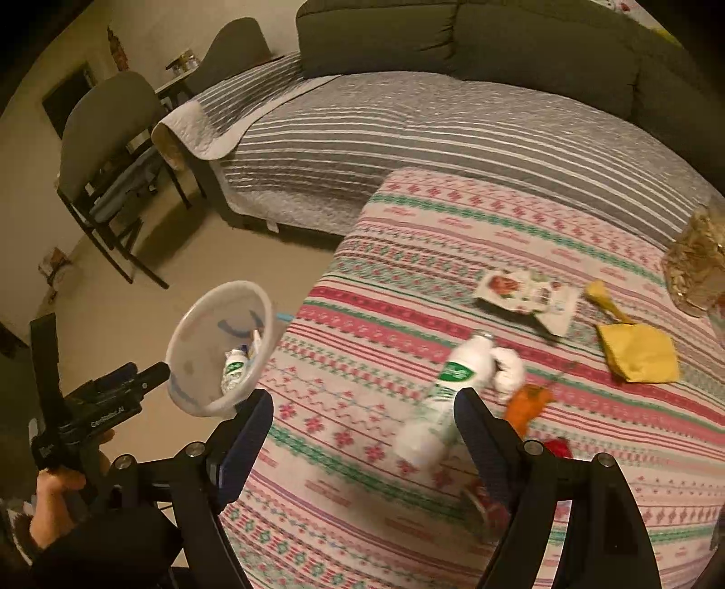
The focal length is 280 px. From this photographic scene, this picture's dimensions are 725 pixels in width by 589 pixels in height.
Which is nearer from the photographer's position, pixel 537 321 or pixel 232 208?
pixel 537 321

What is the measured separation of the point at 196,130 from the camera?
1.709ft

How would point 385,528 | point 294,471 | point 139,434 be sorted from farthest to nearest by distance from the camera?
point 139,434, point 294,471, point 385,528

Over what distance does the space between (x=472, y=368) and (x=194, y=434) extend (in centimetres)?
68.5

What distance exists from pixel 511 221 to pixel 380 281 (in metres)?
0.18

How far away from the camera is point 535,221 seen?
28.4cm

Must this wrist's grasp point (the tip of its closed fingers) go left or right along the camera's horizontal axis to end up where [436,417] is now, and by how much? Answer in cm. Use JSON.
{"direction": "right", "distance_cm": 4.7}

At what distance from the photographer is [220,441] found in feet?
0.25

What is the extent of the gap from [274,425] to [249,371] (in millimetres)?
67

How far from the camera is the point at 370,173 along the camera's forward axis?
0.44 metres

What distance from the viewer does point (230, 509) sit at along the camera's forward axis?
18.8 cm

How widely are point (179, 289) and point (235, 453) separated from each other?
1008mm

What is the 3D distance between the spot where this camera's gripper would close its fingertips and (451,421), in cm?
8.0

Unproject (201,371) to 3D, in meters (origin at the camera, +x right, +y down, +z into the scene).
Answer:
(-0.250, 0.081, 0.368)

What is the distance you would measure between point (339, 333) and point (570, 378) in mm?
221

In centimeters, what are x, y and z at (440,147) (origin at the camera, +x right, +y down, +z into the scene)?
(11.5, -25.9, 35.8)

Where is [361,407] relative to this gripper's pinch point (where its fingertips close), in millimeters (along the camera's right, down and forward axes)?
(-4, 38, 94)

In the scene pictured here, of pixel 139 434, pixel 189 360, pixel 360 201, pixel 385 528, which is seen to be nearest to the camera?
pixel 385 528

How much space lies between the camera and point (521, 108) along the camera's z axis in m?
0.38

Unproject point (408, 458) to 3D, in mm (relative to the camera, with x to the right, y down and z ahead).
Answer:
(29, 94, 168)

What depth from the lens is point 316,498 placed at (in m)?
0.19

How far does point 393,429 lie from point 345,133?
468 millimetres

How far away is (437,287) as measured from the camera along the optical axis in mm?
267

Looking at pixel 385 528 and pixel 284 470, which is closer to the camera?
pixel 385 528

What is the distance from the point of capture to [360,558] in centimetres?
15.6

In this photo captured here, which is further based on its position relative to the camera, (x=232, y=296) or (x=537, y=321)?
(x=232, y=296)

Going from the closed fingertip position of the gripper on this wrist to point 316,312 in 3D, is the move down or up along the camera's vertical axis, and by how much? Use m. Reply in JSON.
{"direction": "up", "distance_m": 0.042}
